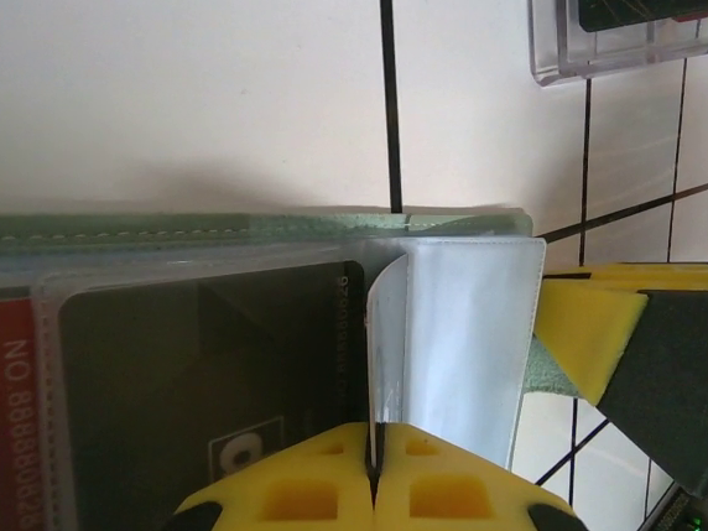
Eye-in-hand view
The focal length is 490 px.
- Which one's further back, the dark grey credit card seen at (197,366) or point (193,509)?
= dark grey credit card seen at (197,366)
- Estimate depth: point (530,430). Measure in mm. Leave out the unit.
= 182
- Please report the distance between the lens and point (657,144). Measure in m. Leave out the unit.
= 0.224
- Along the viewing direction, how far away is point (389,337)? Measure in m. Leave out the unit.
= 0.117
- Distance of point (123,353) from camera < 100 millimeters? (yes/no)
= yes
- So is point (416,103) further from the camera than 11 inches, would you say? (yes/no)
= no
